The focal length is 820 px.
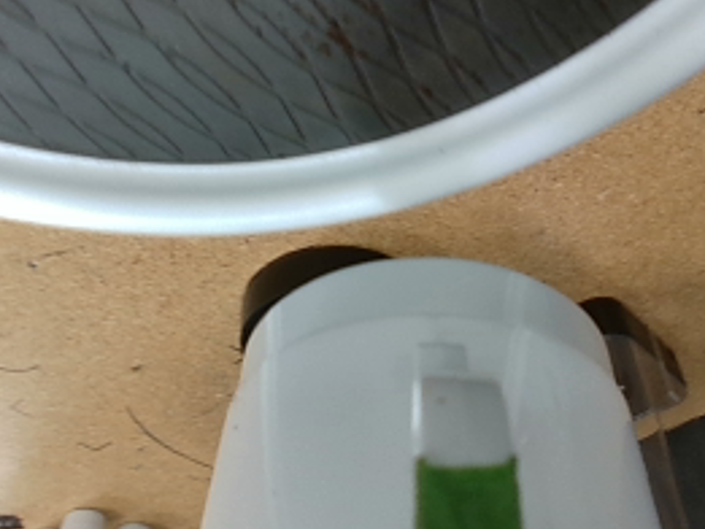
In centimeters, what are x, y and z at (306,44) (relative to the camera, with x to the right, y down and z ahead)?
(-1.0, -4.8, 18.0)

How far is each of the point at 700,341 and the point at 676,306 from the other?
0.054 metres

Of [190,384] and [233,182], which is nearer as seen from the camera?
[233,182]

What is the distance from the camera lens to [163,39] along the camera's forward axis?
0.178 meters

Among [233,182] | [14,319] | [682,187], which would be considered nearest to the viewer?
[233,182]

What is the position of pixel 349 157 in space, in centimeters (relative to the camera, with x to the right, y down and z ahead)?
(-0.1, -2.6, 20.0)

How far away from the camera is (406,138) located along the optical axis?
0.647 feet

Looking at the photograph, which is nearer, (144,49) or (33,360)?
(144,49)

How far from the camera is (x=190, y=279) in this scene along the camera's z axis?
20.25 inches

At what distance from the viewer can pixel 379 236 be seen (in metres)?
0.492

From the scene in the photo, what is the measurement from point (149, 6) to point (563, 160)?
1.049 feet

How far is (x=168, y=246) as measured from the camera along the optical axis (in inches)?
19.35

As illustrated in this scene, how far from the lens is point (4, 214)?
0.653 feet

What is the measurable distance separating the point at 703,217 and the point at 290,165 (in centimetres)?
36.6

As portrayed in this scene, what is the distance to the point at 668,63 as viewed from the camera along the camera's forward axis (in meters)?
0.171

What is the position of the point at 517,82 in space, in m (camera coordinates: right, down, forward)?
(0.037, -0.041, 0.187)

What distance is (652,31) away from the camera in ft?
0.566

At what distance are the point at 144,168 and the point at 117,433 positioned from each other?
49.3 centimetres

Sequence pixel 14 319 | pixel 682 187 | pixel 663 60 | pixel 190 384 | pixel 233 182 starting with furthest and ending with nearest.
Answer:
pixel 190 384 > pixel 14 319 > pixel 682 187 > pixel 233 182 > pixel 663 60

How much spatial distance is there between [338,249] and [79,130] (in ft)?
1.003

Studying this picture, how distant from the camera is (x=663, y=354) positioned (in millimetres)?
577

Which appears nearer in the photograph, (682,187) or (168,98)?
(168,98)
